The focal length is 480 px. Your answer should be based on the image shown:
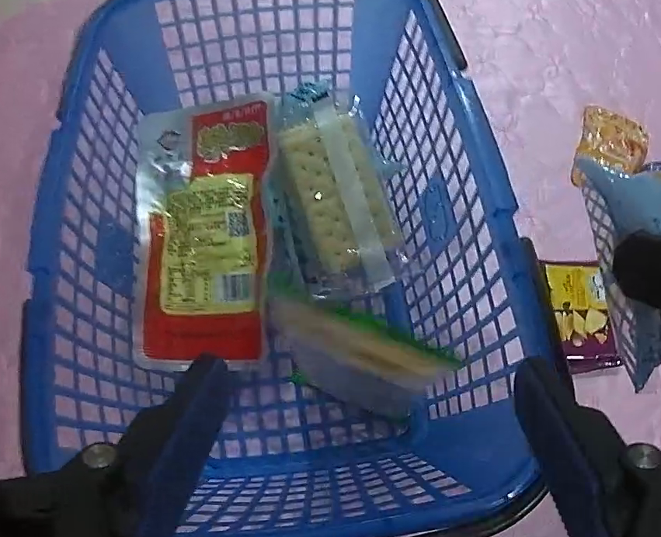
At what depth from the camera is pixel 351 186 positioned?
0.768 ft

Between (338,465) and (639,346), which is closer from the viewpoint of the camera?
(639,346)

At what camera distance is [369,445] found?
238 millimetres

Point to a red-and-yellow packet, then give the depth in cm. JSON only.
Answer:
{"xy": [206, 248], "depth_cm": 22.9}

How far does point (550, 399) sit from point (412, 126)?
0.539ft

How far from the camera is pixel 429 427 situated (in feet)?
0.740

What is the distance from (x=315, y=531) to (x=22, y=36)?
49.1 cm

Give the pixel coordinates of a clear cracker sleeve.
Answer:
[335, 202]

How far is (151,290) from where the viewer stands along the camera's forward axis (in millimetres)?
222

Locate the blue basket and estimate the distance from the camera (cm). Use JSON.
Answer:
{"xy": [443, 500], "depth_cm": 12.6}

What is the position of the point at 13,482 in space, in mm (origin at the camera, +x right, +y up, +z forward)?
(-60, -41, 69)

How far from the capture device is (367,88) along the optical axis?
0.883ft

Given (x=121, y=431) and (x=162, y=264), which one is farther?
(x=162, y=264)

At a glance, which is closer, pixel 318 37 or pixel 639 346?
pixel 639 346

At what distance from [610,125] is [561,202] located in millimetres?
98

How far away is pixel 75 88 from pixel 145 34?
0.208ft

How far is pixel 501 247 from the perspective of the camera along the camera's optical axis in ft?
0.499

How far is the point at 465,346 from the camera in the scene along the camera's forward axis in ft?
0.610

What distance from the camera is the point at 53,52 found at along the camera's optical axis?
348 mm

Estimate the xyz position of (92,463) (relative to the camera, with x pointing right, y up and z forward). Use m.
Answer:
(-0.043, -0.036, 0.074)

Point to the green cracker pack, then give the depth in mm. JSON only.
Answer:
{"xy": [362, 353], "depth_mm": 208}
